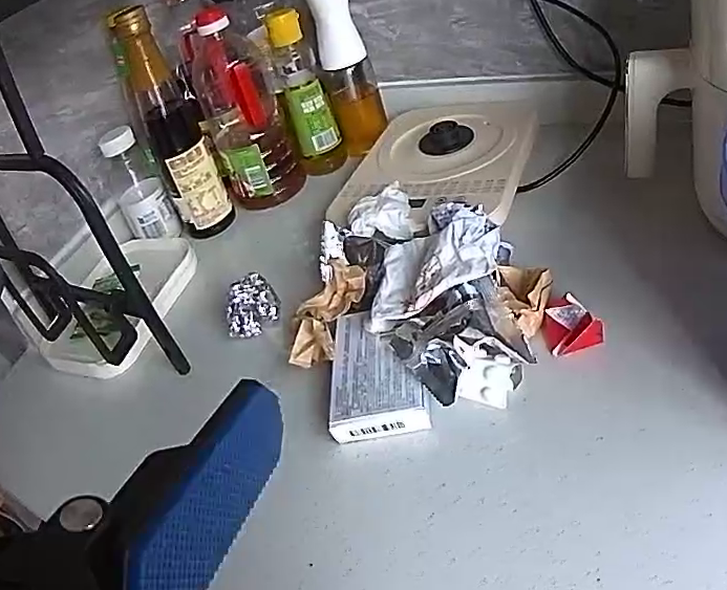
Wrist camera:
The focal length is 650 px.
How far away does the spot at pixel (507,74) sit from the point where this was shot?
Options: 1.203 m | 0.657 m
0.657 m
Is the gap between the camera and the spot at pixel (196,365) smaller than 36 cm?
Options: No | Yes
No
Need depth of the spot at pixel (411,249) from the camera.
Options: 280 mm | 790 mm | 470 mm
470 mm
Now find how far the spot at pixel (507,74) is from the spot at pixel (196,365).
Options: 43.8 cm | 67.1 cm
43.8 cm
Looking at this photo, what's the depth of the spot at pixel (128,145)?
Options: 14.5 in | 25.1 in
25.1 in
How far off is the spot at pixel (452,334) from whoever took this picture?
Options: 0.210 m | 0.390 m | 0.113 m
0.390 m
